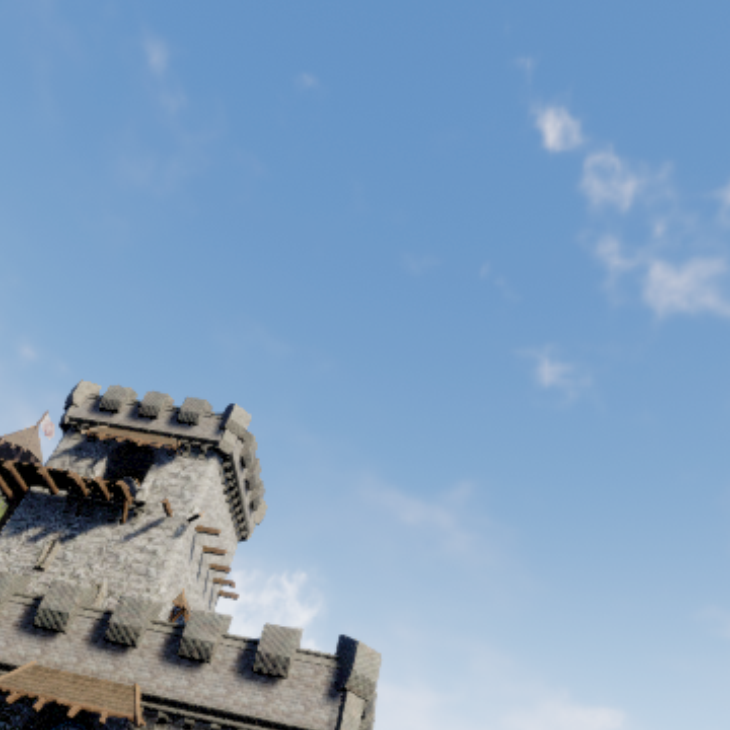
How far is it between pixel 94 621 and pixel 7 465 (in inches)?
550

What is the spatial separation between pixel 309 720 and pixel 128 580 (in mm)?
14334

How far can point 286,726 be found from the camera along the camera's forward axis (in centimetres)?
2209

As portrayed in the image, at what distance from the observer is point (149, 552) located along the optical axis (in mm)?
33419

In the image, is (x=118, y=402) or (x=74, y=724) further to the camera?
(x=118, y=402)

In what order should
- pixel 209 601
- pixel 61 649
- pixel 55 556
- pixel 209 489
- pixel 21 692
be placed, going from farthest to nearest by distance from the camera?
1. pixel 209 601
2. pixel 209 489
3. pixel 55 556
4. pixel 61 649
5. pixel 21 692

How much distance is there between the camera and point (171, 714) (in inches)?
887

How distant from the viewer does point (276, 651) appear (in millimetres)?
23559

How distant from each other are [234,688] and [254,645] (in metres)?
1.74

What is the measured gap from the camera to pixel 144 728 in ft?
73.2

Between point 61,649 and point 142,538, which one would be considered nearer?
point 61,649

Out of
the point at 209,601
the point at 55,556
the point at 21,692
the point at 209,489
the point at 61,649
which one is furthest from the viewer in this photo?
the point at 209,601

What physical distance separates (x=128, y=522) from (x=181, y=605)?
5398mm

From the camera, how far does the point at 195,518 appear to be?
113 feet

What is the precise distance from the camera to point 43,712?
2287 centimetres

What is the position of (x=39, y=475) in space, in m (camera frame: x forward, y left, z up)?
(34.54, 17.77, -6.29)

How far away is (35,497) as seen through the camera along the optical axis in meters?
35.8

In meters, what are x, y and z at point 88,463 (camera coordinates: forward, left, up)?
(37.57, 16.40, -6.11)

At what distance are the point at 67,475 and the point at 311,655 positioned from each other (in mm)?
18064

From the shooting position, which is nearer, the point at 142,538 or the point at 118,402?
the point at 142,538

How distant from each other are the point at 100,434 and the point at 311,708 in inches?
899

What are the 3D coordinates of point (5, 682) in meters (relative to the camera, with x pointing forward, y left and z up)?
(22.44, 13.23, -11.78)

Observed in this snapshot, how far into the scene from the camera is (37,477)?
117 feet
